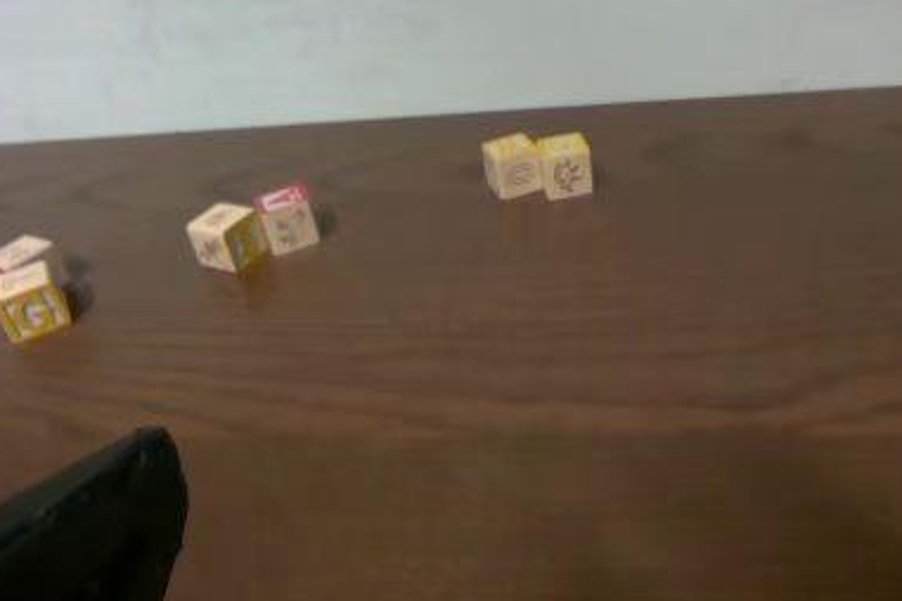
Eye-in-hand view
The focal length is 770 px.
<question>Question for the scene: gripper goes 90 centimeters ahead in its facing direction — is the pale end block at [510, 154] still beyond it? (yes/no)</question>
<answer>No</answer>
<question>How much space is there between your fingertips and the tree cube at [226, 233] in centimeters? Digits only.</question>
<answer>39.3</answer>
<question>From the wrist camera, does the pale end block at [510, 154] show up left or right of the gripper?</question>
<answer>left</answer>
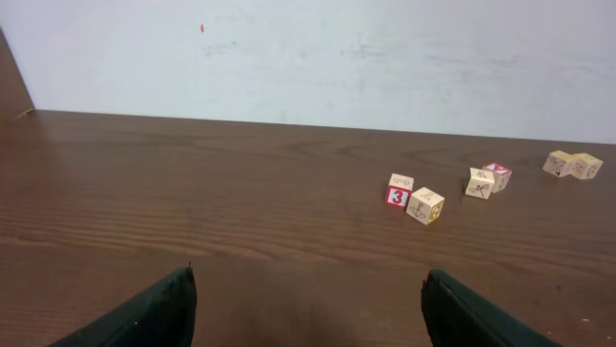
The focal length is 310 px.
<question>Question for the scene: gripper goes 70 centimeters ahead in its facing direction — is the pale end block at [479, 184] still beyond it? (yes/no)</question>
<answer>No</answer>
<question>How much space is there between your fingertips and the tree cube at [426, 202] in centimeters? Digits only.</question>
<answer>30.6</answer>
<question>From the wrist camera, does the pale end block at [479, 184] show up left or right of the gripper?</question>
<answer>right</answer>
